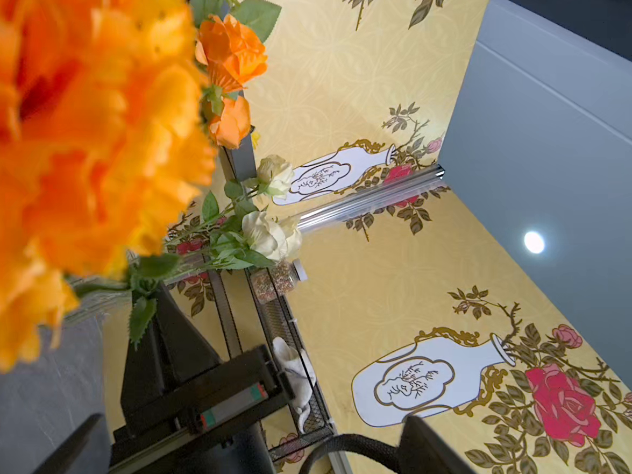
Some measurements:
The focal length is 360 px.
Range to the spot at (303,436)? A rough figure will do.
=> It's roughly 0.60 m from the lens.
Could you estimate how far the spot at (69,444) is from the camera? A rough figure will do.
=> Depth: 0.07 m.
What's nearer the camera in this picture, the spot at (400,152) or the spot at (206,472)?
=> That would be the spot at (206,472).
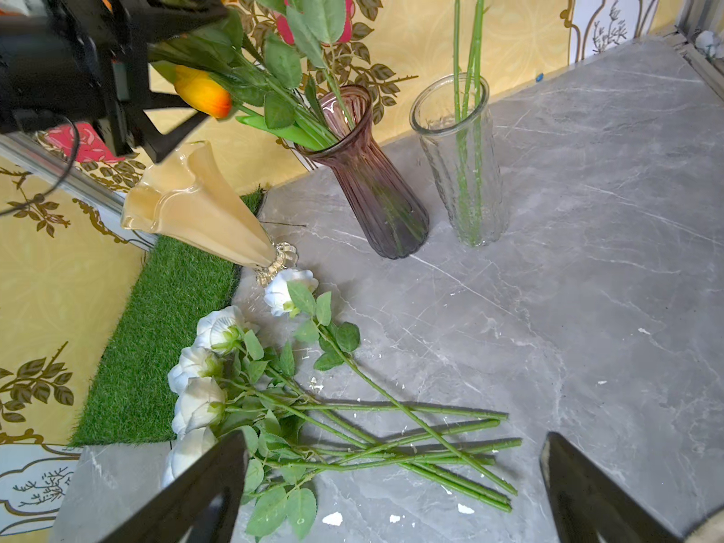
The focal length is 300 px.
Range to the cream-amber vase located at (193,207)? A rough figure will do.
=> It's roughly 0.41 m from the lens.
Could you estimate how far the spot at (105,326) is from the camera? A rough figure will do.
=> Depth: 0.75 m.
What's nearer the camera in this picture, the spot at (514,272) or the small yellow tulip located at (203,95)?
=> That would be the small yellow tulip located at (203,95).
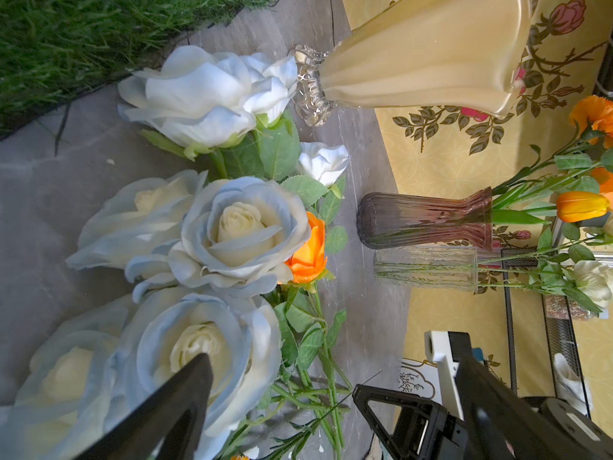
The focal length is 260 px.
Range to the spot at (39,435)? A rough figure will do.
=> It's roughly 0.14 m from the lens.
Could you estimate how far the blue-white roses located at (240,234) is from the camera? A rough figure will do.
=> Depth: 0.15 m.
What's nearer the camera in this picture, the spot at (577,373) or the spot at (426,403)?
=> That would be the spot at (426,403).
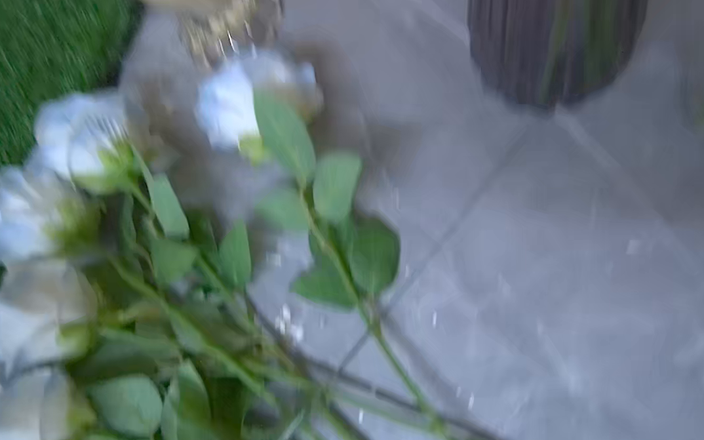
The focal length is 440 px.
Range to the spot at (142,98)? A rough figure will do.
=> It's roughly 0.41 m from the lens.
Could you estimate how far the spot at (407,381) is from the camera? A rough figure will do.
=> Depth: 0.28 m.
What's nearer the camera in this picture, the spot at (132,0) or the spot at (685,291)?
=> That would be the spot at (685,291).
